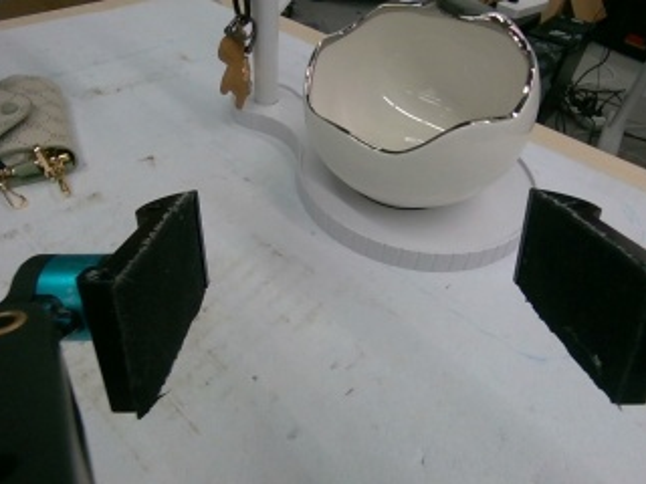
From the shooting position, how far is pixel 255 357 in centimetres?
21.1

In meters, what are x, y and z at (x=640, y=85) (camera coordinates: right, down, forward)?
(1.045, -0.515, 1.421)

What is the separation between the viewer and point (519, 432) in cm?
19.3

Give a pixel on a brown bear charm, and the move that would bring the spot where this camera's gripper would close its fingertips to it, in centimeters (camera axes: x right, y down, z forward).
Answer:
(235, 63), offset (-7.3, -13.5, 20.4)

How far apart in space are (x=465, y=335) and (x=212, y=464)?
0.445 feet

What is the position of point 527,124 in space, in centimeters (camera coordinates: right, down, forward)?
(10.5, -6.1, 22.4)

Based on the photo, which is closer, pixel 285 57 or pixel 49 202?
pixel 49 202

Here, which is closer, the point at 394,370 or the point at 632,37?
the point at 394,370

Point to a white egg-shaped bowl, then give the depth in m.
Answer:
(418,105), 0.307 m

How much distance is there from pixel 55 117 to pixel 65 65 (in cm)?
14.0

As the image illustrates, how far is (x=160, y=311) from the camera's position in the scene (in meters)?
0.09

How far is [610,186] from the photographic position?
1.090ft

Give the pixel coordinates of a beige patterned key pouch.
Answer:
(13,126)

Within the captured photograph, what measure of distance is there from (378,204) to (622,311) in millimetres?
206

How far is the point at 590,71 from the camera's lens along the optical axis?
6.658ft

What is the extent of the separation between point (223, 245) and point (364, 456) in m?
0.14

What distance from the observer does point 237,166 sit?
319mm

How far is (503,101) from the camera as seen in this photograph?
0.26 m

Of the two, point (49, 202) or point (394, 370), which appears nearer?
point (394, 370)

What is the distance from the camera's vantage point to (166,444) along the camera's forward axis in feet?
0.59
